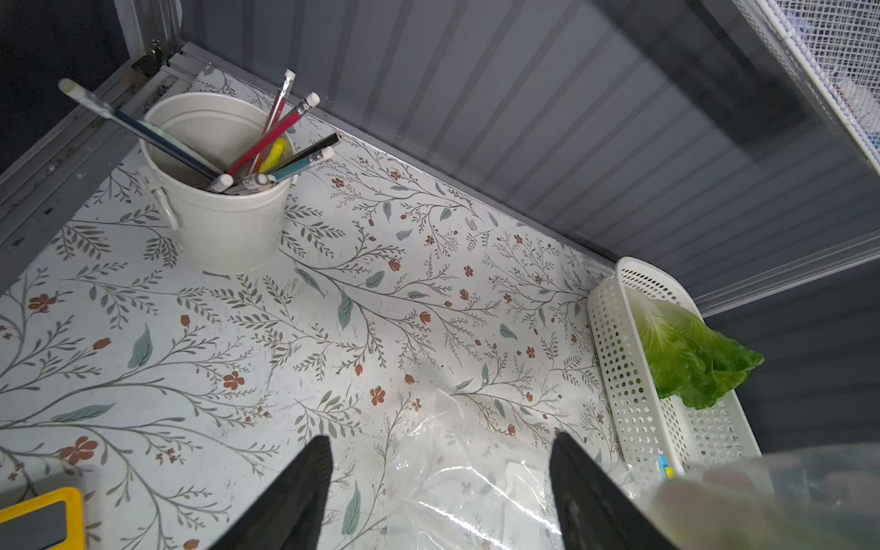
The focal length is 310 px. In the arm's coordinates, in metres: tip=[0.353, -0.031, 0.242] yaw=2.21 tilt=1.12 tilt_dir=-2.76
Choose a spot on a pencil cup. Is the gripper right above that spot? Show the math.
Pencil cup: pixel (215, 210)
Going straight down, the gripper lands at: (314, 478)
Gap right in the picture ≈ -0.116 m
Gap up in the picture ≈ 0.146 m
Picture right, in the arm's axes = (cos(yaw), sin(yaw)) = (cos(2.21), sin(2.21)) = (-0.597, 0.803)
Picture up, in the arm's axes = (-sin(yaw), cos(yaw)) = (-0.803, -0.597)
Move = gap right * picture right + gap up * picture up = -0.116 * (-0.597, 0.803) + 0.146 * (-0.803, -0.597) = (-0.048, -0.180) m
Goal = tip + move = (0.353, -0.031) + (-0.048, -0.180) = (0.305, -0.211) m
Distance to move = sqrt((-0.048)^2 + (-0.180)^2) = 0.186 m
Lined up (within 0.02 m)? 0.186 >= 0.02, so no
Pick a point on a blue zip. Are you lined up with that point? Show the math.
Blue zip: pixel (467, 489)
Going straight down, the gripper lands at: (314, 478)
Gap right in the picture ≈ 0.153 m
Gap up in the picture ≈ -0.007 m
Picture right, in the arm's axes = (cos(yaw), sin(yaw)) = (cos(2.21), sin(2.21)) = (-0.597, 0.803)
Picture up, in the arm's axes = (-sin(yaw), cos(yaw)) = (-0.803, -0.597)
Move = gap right * picture right + gap up * picture up = 0.153 * (-0.597, 0.803) + (-0.007) * (-0.803, -0.597) = (-0.086, 0.127) m
Goal = tip + move = (0.353, -0.031) + (-0.086, 0.127) = (0.267, 0.096) m
Distance to move = sqrt((-0.086)^2 + 0.127^2) = 0.153 m
Lined up (within 0.02 m)? 0.153 >= 0.02, so no
